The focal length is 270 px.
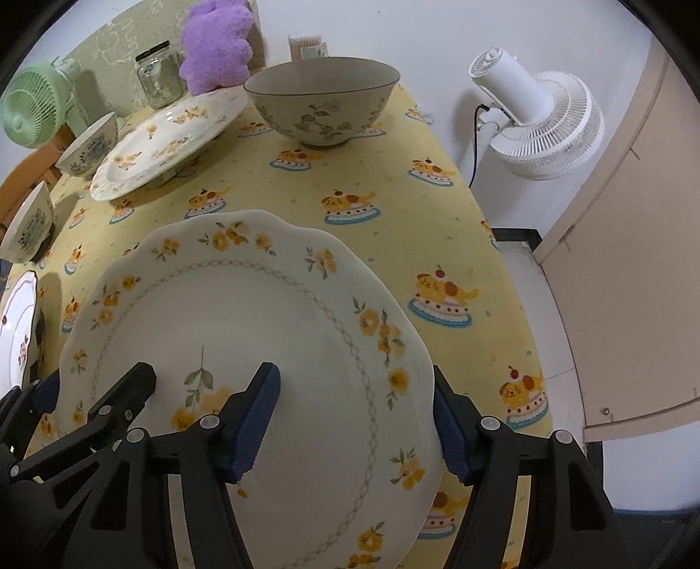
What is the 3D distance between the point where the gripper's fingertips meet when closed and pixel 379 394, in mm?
27

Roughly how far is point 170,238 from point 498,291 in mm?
199

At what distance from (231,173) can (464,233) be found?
0.638 ft

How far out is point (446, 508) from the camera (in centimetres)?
9.7

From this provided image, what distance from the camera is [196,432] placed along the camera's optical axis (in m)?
0.07

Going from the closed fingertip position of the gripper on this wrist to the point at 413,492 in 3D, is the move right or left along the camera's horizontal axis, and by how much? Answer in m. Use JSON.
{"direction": "right", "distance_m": 0.023}

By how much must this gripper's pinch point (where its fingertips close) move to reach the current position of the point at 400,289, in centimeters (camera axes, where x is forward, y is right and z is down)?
(2.0, 2.9, -4.2)

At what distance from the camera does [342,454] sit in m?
0.10

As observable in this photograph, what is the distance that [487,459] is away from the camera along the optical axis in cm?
6.0

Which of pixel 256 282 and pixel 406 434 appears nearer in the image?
pixel 406 434

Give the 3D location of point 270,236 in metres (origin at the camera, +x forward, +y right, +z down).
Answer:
(0.128, -0.039, -0.032)

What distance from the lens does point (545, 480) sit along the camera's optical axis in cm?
5.3

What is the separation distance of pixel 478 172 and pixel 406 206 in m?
0.74

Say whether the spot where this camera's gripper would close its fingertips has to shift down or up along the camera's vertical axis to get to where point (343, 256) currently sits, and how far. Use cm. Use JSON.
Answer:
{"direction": "up", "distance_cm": 5.6}

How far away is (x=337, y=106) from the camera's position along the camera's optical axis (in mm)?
145

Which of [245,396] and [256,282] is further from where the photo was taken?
[256,282]

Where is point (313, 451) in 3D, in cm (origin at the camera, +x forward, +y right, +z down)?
(10.6, -1.6, 6.8)

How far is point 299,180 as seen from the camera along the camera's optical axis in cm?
19.1

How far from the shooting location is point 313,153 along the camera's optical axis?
0.683 feet

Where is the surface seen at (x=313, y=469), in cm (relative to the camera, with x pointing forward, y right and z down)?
(10.3, -1.5, 7.6)

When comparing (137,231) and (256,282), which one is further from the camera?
(137,231)

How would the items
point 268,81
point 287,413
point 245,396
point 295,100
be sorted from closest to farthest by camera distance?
point 245,396
point 287,413
point 295,100
point 268,81

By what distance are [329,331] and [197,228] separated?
0.09 meters

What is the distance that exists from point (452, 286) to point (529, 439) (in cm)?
10.0

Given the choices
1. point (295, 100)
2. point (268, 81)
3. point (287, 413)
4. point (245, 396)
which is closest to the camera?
point (245, 396)

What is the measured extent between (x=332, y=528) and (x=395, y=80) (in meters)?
0.27

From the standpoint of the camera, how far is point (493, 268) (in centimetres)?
15.7
